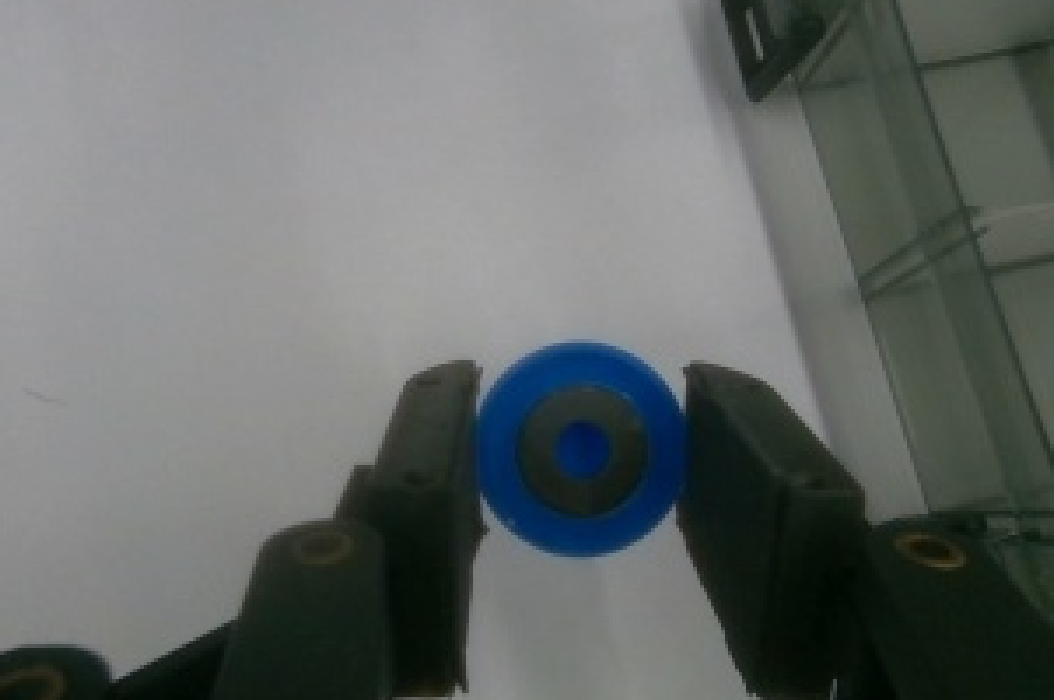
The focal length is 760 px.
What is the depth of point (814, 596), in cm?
6.9
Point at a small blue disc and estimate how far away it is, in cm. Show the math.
Pixel: (579, 365)
Endpoints: (581, 344), (581, 554)
Apparent size = 554 − 344 = 210 px
Physical size ≈ 2.5 cm
Depth = focal length × physical size / apparent size = 760 × 2.5 / 210 = 9.0 cm
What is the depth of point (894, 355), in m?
0.15
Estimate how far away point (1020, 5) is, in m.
0.15
